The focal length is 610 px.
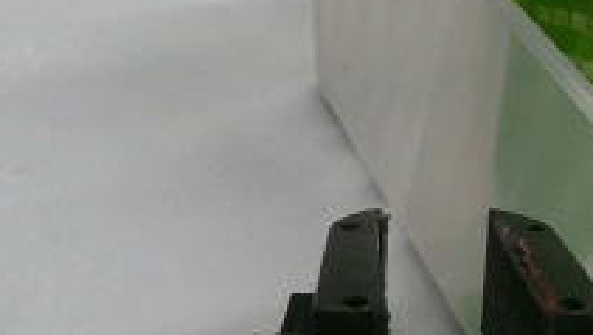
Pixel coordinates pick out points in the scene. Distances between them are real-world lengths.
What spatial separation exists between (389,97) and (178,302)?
0.079 metres

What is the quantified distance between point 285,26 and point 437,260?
12.7 cm

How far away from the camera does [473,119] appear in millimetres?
125

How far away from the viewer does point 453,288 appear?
0.156 m

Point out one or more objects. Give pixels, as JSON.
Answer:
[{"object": "clear tub", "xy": [442, 102]}]

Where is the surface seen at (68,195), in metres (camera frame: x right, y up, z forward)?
(-0.066, -0.009, 0.190)

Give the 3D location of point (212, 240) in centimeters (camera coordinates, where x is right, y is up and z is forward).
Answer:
(-2.4, -2.1, 18.1)

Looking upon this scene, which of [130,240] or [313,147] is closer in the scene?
[130,240]

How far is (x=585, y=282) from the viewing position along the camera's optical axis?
0.256ft

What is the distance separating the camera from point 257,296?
0.553ft

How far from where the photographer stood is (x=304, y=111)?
21.9 cm

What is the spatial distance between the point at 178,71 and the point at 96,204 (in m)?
0.063

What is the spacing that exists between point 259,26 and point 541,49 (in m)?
0.164

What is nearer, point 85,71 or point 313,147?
point 313,147

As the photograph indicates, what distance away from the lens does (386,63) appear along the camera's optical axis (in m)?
0.160

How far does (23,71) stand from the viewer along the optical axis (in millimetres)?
226

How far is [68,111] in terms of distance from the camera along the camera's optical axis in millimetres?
214

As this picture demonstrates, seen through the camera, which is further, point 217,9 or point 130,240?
point 217,9
